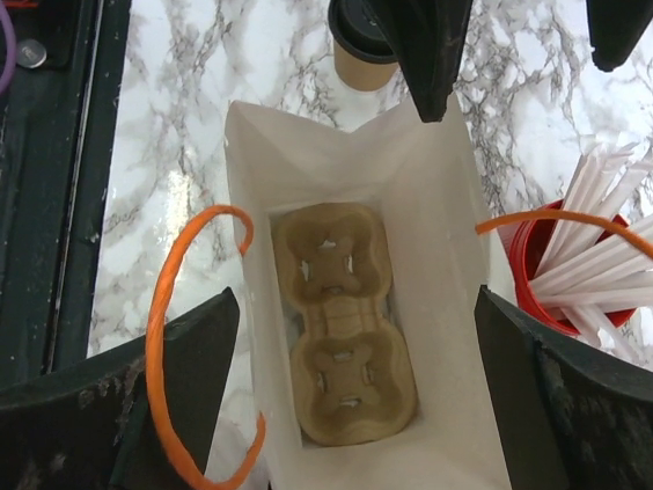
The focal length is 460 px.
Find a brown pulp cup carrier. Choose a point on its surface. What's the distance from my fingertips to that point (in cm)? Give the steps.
Where the fingertips would meet: at (355, 306), depth ≈ 14.9 cm
Brown pulp cup carrier: at (351, 367), depth ≈ 40.4 cm
Ahead = object depth − fingertip depth = 40.4 − 14.9 = 25.5 cm
Right of the fingertips ≈ -1.4 cm
Down from the fingertips ≈ 8.9 cm
Distance = √(ahead² + right² + down²) = √(25.5² + (-1.4)² + 8.9²) = 27.0 cm
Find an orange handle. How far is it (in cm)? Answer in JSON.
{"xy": [176, 451], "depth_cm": 10.1}
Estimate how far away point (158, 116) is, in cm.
46.4
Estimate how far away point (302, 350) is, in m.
0.397
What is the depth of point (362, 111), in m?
0.501
